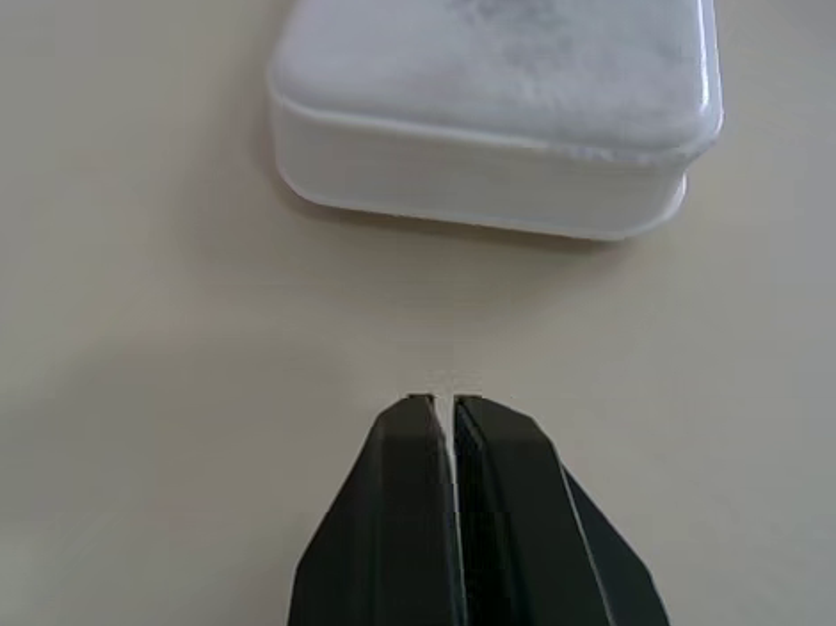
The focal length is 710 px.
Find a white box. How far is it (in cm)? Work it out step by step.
Position in the image: (525, 86)
Edge pixels: (271, 91), (719, 91)
Size in the image = 719 - 271 = 448 px
True size ≈ 8.0 cm
Distance = focal length × true size / size in the image = 710 × 8.0 / 448 = 12.7 cm
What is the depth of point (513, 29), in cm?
12.8
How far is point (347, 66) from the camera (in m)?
0.124
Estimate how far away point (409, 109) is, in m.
0.122
